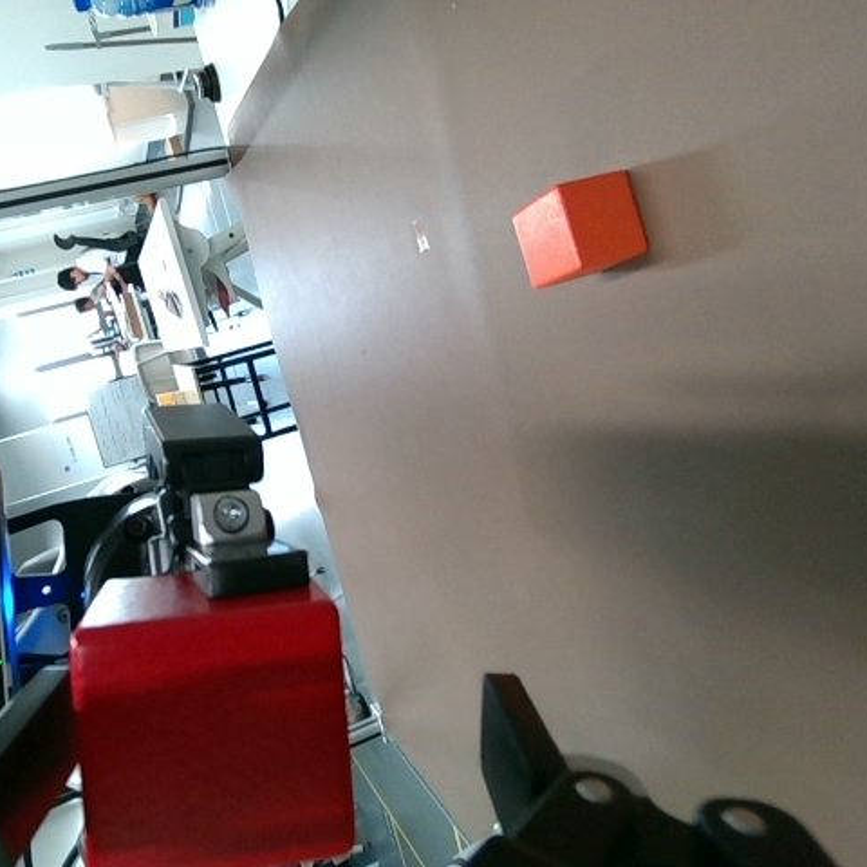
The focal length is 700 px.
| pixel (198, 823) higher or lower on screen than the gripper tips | Lower |
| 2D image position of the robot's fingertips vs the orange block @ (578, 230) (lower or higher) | Lower |
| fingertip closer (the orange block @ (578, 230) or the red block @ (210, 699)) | The red block |
